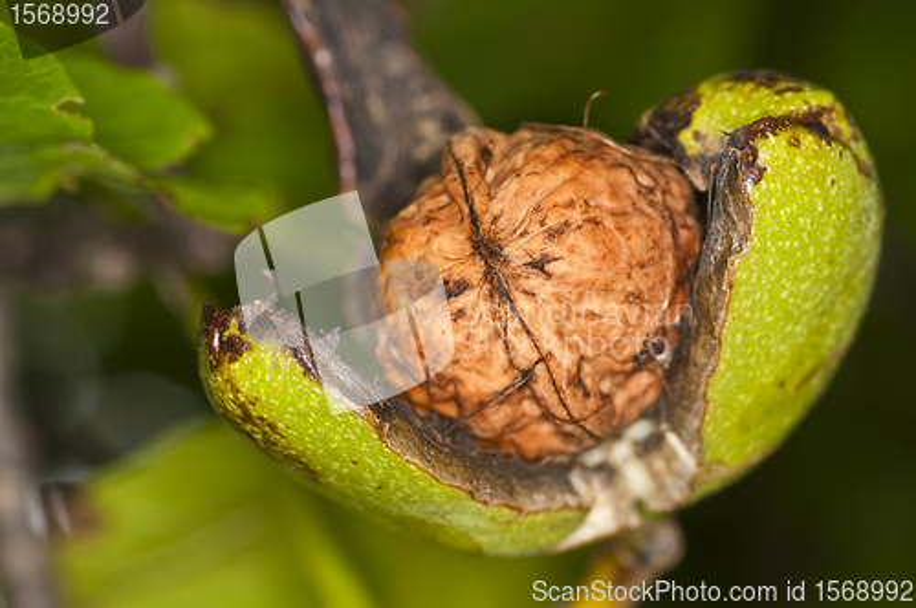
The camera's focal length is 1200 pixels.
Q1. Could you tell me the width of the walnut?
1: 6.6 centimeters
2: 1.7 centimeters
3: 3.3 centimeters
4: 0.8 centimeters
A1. 3: 3.3 centimeters

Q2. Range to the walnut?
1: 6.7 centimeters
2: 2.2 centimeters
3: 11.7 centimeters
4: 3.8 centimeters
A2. 3: 11.7 centimeters

